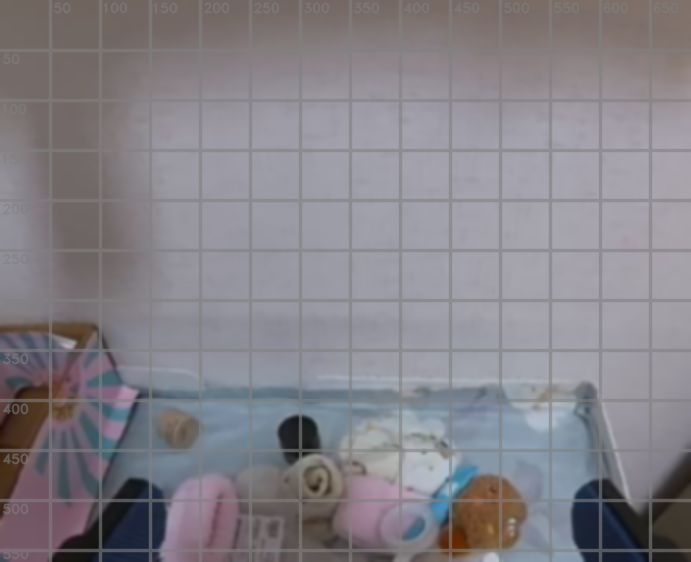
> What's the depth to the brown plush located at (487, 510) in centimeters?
32.9
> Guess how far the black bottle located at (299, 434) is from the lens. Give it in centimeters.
39.2
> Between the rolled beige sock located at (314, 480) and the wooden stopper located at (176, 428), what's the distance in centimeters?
13.5
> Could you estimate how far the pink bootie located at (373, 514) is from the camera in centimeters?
34.3
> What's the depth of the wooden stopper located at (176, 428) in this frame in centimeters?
40.7
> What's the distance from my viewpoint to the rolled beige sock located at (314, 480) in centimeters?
37.4
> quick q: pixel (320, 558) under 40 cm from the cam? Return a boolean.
true
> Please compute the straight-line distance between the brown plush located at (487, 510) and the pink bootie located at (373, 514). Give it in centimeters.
8.8
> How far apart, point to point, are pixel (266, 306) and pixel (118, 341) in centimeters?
16.6
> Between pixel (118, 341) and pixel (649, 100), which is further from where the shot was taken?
pixel (118, 341)
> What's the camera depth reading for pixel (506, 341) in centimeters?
41.5
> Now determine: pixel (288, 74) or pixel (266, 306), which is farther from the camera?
pixel (266, 306)
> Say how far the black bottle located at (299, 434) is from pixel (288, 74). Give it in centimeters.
27.9
